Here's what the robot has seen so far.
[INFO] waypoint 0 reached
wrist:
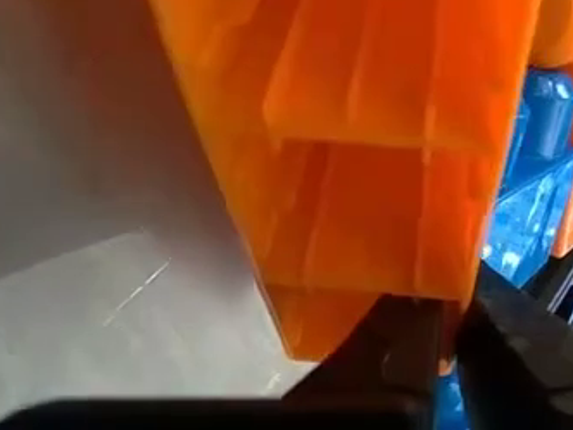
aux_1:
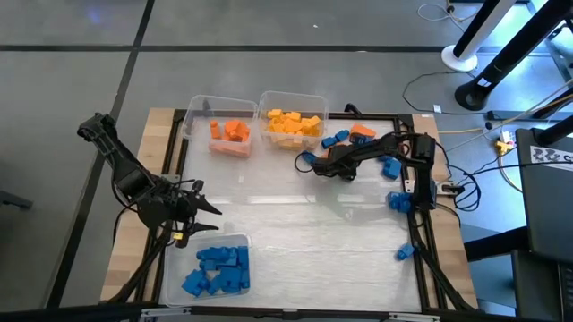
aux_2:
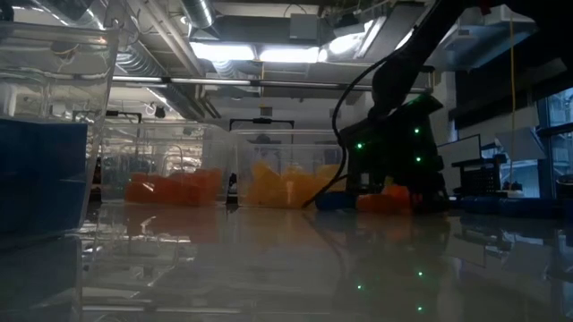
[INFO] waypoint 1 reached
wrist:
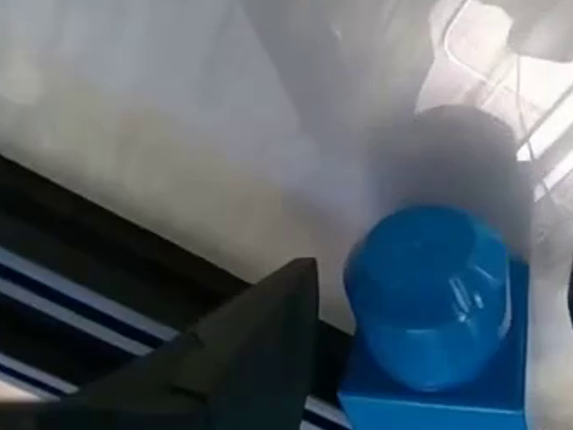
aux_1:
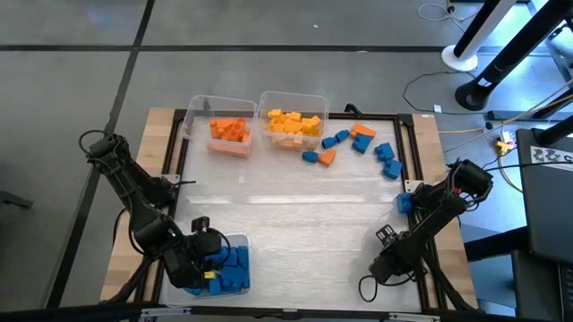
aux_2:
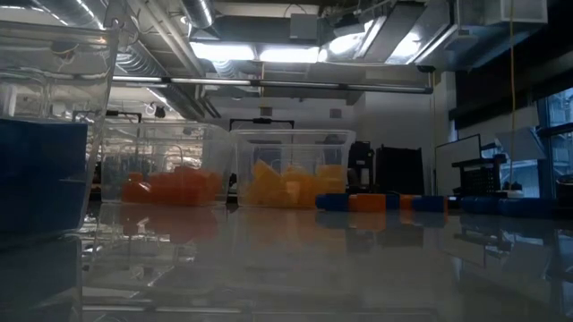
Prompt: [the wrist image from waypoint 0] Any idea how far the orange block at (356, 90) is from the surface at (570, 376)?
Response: about 4.0 centimetres

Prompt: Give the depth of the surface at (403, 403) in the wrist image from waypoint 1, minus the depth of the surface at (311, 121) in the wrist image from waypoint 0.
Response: 2.2 centimetres

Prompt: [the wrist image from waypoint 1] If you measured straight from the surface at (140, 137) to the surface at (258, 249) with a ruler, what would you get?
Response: about 3.1 centimetres

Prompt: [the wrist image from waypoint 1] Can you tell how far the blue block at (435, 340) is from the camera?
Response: about 8.0 centimetres

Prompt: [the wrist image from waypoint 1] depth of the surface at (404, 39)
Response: about 7.3 centimetres

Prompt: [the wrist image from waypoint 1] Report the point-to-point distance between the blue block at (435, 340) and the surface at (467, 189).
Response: about 2.5 centimetres

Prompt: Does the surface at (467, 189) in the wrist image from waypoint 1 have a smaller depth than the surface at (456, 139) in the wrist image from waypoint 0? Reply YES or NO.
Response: NO

